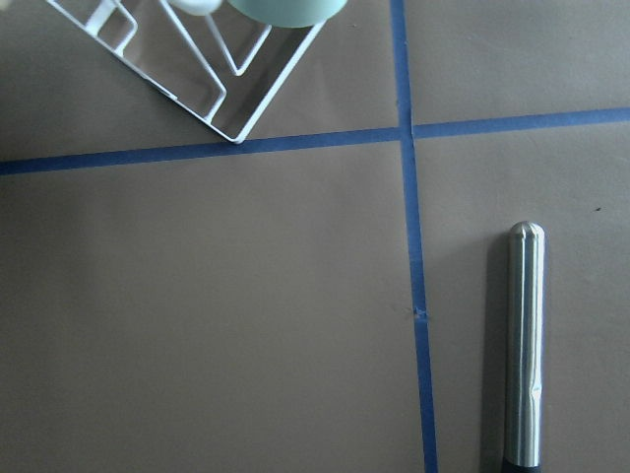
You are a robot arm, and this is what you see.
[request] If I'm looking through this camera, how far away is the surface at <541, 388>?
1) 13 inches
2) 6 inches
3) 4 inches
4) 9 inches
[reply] 1) 13 inches
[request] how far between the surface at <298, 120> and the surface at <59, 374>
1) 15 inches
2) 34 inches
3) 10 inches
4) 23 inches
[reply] 3) 10 inches
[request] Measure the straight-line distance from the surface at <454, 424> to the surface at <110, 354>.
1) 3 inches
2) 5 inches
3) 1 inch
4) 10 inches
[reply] 4) 10 inches
